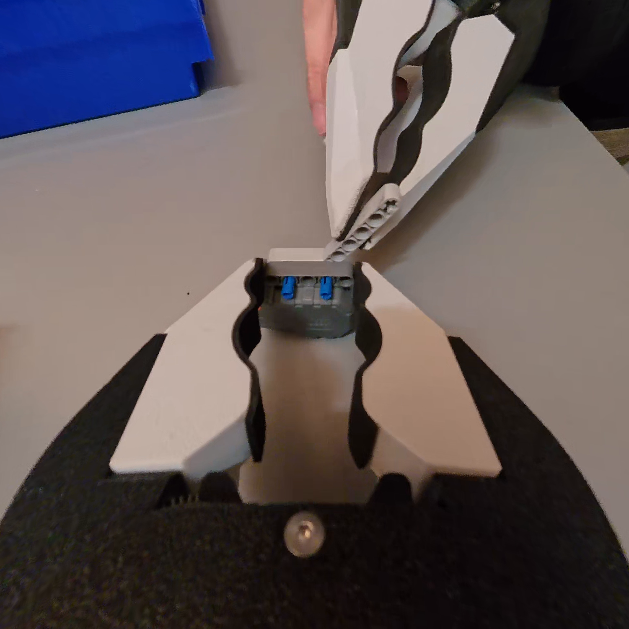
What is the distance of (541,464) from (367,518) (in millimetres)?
37

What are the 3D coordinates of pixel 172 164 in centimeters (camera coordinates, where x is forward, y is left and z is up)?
(22.5, 9.8, 10.3)

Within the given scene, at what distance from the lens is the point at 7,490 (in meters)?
0.15

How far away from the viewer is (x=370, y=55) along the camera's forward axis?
0.12m

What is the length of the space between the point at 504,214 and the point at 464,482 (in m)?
0.19

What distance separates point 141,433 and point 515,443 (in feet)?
0.25

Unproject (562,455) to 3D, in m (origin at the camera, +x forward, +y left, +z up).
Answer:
(0.067, -0.047, -0.027)

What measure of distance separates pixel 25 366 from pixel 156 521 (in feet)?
0.57

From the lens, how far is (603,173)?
0.688ft

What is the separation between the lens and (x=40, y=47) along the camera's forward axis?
0.19 metres

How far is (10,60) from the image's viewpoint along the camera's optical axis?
0.643ft

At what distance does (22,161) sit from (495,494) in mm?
325

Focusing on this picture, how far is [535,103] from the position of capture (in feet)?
0.77

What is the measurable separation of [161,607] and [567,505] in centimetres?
6.4

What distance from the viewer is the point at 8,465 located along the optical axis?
154 millimetres

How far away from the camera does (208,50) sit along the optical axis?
0.724 ft

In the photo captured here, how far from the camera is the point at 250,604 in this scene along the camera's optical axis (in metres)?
0.04

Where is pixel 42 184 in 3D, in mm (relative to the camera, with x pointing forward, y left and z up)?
(221, 185, 89)
